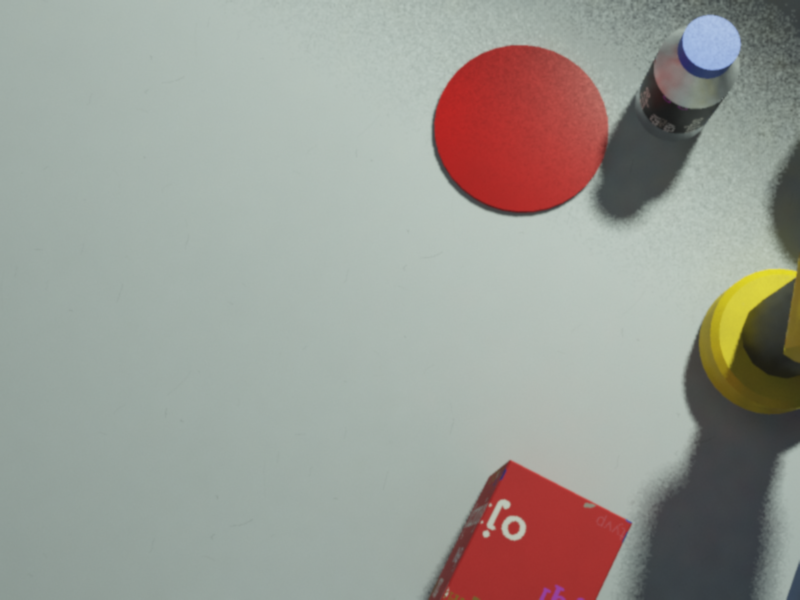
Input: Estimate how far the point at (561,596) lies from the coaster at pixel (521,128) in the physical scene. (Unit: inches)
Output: I'd say 11.7 inches.
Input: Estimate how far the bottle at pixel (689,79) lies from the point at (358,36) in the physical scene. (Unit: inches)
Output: I'd say 8.0 inches.
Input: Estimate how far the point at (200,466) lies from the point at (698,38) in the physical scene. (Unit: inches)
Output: I'd say 14.0 inches.
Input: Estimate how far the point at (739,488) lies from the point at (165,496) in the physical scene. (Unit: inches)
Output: I'd say 12.7 inches.
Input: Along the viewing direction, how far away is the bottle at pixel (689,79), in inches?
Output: I'd estimate 27.3 inches.
